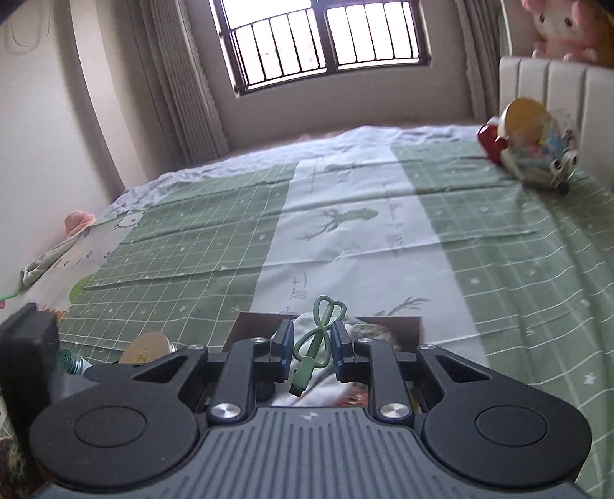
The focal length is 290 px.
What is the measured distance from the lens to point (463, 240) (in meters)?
0.42

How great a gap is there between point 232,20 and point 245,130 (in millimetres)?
915

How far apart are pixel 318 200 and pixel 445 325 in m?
0.42

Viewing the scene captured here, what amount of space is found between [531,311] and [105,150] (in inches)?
75.31

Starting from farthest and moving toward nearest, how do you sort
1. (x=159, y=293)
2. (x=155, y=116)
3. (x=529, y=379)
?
1. (x=155, y=116)
2. (x=159, y=293)
3. (x=529, y=379)

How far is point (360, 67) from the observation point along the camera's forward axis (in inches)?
63.48

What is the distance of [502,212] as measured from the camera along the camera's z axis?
461 mm

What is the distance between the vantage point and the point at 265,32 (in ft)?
5.06

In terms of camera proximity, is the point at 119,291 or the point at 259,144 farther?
the point at 259,144

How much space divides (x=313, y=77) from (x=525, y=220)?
1778 mm

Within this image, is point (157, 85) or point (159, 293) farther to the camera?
point (157, 85)

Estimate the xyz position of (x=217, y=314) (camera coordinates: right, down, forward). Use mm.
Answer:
(-143, 84, 416)

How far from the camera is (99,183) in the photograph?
1291 millimetres

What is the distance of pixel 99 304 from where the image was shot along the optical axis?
50.5 centimetres

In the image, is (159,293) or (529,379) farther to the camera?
(159,293)

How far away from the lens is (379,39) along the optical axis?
1.50 m

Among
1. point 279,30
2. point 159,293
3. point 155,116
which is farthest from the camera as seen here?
point 155,116

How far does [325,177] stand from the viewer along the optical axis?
744 mm

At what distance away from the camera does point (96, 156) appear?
1.25 metres

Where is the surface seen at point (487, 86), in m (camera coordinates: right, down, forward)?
(1.164, -1.134, 1.353)

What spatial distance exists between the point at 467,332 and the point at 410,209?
30.3 centimetres

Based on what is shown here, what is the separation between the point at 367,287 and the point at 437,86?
1878 mm

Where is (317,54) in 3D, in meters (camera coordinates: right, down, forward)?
(0.045, -1.436, 1.627)
